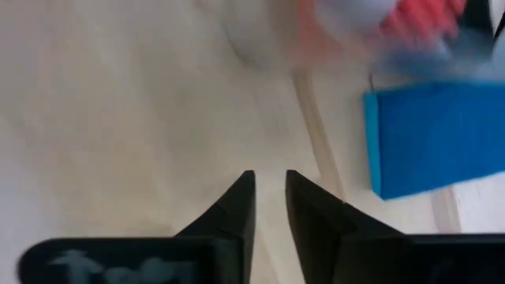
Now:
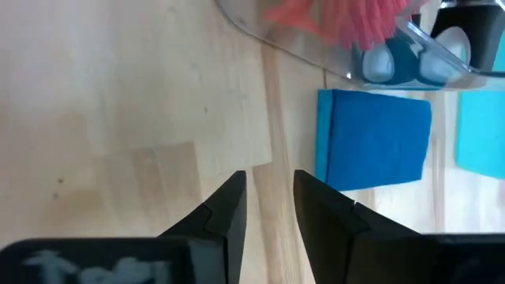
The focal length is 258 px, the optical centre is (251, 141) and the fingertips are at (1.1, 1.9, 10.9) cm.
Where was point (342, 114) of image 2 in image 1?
[390, 115]
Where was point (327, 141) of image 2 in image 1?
[378, 145]
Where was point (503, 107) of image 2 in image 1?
out of view
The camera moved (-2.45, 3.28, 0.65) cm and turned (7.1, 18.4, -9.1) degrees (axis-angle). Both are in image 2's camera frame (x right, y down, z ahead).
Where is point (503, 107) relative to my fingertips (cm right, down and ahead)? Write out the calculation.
Same point in image 1: out of view, so can't triangulate
Estimated depth: about 22.7 cm
Right of the camera: about 22.6 cm
Down from the camera: about -3.0 cm
From the fingertips = (right, down, depth) - fingertips = (22.6, -3.0, 22.7) - (1.1, 1.9, 10.9) = (21.5, -4.9, 11.8) cm
Would closing now pinch that exact spot? no
